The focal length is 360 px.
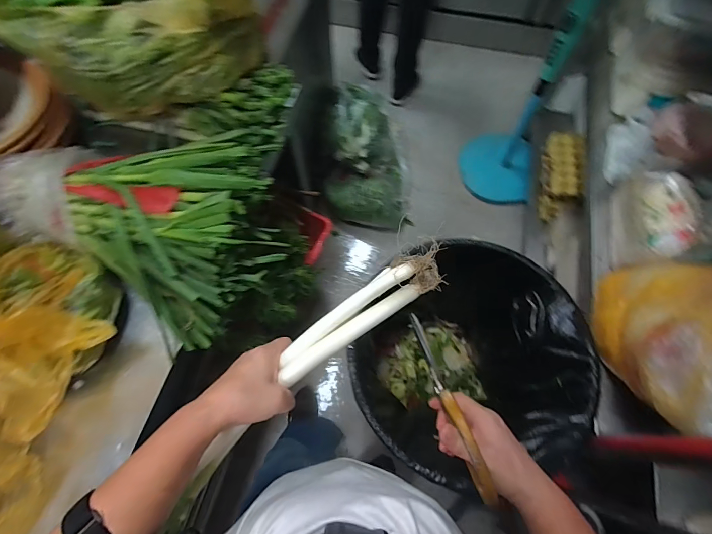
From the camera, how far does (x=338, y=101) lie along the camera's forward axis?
4.953 feet

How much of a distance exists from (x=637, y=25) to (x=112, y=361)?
161.7cm

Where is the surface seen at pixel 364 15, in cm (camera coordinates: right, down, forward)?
(4.5, -129.5, 183.6)

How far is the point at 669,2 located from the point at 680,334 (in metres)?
1.031

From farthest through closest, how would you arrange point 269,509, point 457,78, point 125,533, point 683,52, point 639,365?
point 457,78 → point 683,52 → point 639,365 → point 269,509 → point 125,533

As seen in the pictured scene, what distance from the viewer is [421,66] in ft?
6.244

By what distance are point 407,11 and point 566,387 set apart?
179.5 cm

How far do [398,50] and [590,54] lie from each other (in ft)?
2.953

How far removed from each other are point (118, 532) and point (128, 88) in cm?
69.0

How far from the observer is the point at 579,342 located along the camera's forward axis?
71.2 centimetres

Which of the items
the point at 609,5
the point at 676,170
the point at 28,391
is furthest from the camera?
the point at 609,5

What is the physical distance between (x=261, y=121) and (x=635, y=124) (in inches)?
41.87

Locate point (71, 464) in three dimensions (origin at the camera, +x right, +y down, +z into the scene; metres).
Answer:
(-0.473, 0.329, 0.593)

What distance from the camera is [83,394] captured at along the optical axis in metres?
0.635

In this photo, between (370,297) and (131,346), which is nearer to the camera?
(370,297)

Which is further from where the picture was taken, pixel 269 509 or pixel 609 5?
pixel 609 5

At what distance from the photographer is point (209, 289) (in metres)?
0.591

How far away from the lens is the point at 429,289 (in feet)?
1.359

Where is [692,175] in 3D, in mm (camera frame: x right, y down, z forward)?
(849, -231, 900)

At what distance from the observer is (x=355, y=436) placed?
1.311 metres

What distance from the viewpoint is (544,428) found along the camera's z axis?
66.5 cm

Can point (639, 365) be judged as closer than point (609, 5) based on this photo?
Yes

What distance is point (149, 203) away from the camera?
586 millimetres
